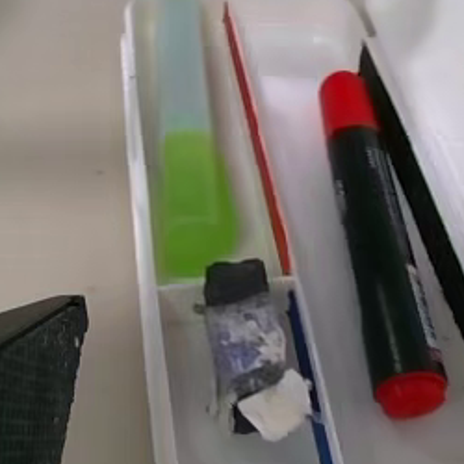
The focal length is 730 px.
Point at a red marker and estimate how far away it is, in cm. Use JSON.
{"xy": [373, 245], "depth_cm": 19.5}
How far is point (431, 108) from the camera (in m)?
0.219
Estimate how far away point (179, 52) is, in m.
0.231
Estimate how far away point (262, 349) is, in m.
0.160
